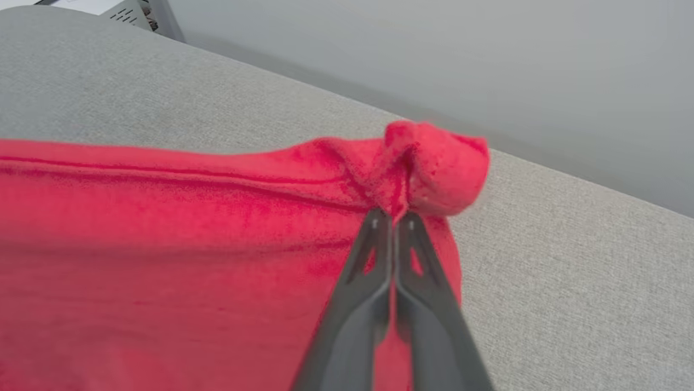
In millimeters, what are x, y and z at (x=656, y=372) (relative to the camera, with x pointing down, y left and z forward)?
(132, -230, 293)

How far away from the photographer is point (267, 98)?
458 mm

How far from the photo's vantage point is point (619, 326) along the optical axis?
0.31 m

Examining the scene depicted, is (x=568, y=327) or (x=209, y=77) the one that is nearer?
(x=568, y=327)

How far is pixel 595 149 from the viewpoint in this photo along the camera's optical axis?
1.859 ft

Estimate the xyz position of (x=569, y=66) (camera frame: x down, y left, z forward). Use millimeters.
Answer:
(-159, -272, 486)

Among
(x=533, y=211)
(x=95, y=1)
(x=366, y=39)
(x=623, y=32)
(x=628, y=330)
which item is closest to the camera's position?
(x=628, y=330)

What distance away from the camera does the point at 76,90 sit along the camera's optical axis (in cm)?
46.4

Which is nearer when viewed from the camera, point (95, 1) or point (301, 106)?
point (301, 106)

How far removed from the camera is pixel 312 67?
2.469ft

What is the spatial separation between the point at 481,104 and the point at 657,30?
244 mm

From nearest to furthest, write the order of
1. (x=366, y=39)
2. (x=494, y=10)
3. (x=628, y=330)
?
1. (x=628, y=330)
2. (x=494, y=10)
3. (x=366, y=39)

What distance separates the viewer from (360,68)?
68.6 centimetres

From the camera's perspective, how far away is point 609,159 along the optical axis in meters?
0.57

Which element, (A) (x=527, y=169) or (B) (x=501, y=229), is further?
(A) (x=527, y=169)

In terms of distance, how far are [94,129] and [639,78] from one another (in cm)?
59.6

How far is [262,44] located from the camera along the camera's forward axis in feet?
2.54

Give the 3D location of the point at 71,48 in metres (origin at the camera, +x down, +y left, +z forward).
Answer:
(-0.179, 0.333, 0.514)

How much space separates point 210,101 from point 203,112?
0.02 meters

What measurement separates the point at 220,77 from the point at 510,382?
0.42 m

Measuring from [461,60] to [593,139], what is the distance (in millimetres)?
214

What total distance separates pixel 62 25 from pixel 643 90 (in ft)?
2.40

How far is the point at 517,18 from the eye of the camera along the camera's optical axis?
472 mm
